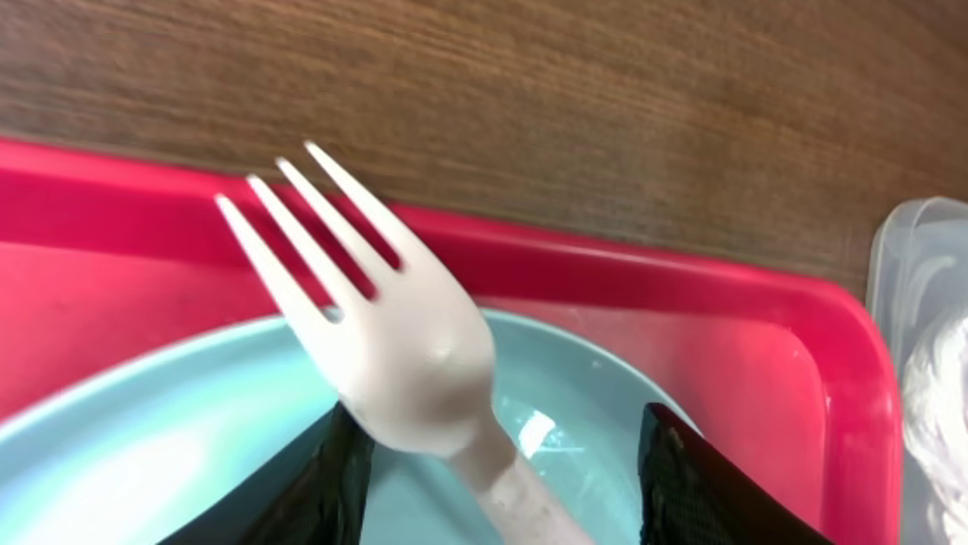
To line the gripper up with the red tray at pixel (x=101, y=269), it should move 0.065m left and 0.027m up.
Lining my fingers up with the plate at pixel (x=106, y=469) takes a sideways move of 0.059m left.
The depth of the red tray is 0.091m.
